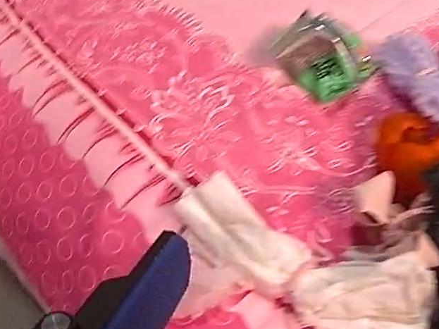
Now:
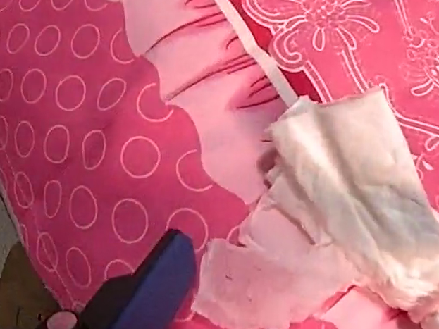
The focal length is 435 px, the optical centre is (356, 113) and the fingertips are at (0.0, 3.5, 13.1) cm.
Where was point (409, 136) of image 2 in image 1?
[268, 197]
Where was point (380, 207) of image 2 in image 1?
[240, 235]
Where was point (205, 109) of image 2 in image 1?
[144, 208]
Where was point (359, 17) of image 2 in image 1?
[227, 132]
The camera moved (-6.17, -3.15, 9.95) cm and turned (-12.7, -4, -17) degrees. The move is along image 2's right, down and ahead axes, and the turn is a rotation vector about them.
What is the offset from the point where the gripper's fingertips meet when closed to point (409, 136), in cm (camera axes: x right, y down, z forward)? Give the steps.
Same point in image 1: (268, 197)
Lens distortion: small
Without the rotation = (268, 197) rotated by (12.7, 4, 17) degrees = (294, 76)
Parallax in x = 294 − 409 = -115 px
Pixels from centre = 294 − 356 = -62 px
Depth = (focal length × move right − pixels from centre × move ahead) ÷ parallax = (435 × (-6.17) − (-62) × 9.95) ÷ (-115) = (-2683.95 − (-616.9)) ÷ (-115) = -2067.05 ÷ (-115) = 18.0 cm
Right of the camera = (x − centre x) × depth ÷ focal length = (409 − 356) × 18.0 ÷ 435 = 2.2 cm
Down from the camera = (y − centre y) × depth ÷ focal length = (136 − 113) × 18.0 ÷ 435 = 1.0 cm
From the fingertips = (right, down, depth) − fingertips = (2.2, 1.0, 18.0) − (0.0, 3.5, 13.1) = (2.2, -2.5, 4.9) cm
Between the fingers? no
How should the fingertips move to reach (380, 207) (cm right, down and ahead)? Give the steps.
Same point in image 1: (240, 235)
Lens distortion: too large to triangulate
Depth by eye ≈ 12.9 cm
Right of the camera = (x − centre x) × depth ÷ focal length = (380 − 356) × 12.9 ÷ 435 = 0.7 cm
Down from the camera = (y − centre y) × depth ÷ focal length = (207 − 113) × 12.9 ÷ 435 = 2.8 cm
From the fingertips = (right, down, depth) − fingertips = (0.7, 2.8, 12.9) − (0.0, 3.5, 13.1) = (0.7, -0.7, -0.2) cm
Between the fingers? yes
